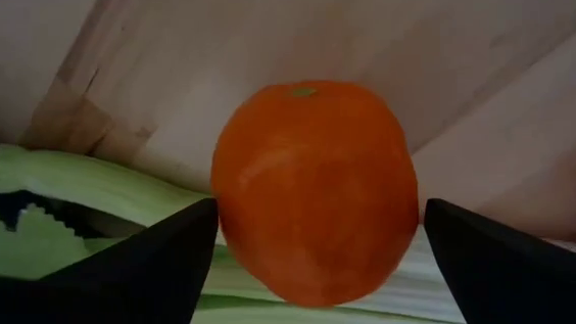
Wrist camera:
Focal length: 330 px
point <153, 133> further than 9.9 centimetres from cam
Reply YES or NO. YES
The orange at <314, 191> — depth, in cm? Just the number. 9.2
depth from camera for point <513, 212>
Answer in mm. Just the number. 165
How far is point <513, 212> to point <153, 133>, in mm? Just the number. 182
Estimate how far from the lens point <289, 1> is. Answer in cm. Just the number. 12.3
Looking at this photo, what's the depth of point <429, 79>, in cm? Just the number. 13.4
